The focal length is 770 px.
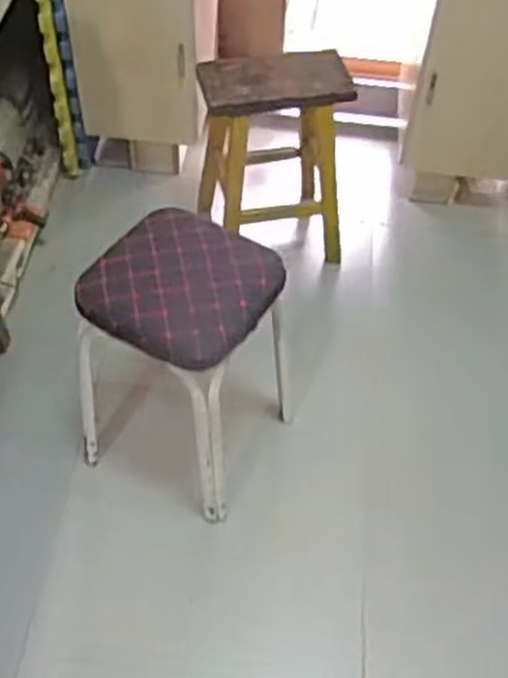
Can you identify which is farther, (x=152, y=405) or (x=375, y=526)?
(x=152, y=405)

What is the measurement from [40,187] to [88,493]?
2.704 ft

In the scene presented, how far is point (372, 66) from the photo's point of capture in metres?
2.22

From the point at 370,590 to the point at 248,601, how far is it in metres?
0.23

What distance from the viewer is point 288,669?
1.34 meters

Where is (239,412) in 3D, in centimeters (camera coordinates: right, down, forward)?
(-2.9, 15.7, 160.3)

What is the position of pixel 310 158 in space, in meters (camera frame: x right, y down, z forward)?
(0.137, -0.427, 1.915)

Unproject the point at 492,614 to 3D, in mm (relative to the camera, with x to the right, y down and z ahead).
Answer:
(450, 523, 1412)

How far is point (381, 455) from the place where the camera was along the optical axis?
60.69 inches

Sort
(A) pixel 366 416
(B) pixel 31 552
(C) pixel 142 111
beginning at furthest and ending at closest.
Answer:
(C) pixel 142 111 > (A) pixel 366 416 > (B) pixel 31 552

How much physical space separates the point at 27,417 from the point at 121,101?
823mm

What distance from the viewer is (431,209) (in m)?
2.07

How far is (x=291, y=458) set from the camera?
156.5 cm

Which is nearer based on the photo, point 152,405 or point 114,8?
point 152,405

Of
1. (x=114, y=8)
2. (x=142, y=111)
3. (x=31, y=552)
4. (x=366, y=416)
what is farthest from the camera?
(x=142, y=111)

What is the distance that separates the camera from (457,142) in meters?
1.93

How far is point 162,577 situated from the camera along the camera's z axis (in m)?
1.45

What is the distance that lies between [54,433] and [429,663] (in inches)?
33.61

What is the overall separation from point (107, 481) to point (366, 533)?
0.52m

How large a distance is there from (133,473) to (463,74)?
1155mm

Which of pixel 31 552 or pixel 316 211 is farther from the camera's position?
pixel 316 211

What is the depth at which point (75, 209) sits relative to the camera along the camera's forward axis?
6.899 feet

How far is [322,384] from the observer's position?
1.65 metres
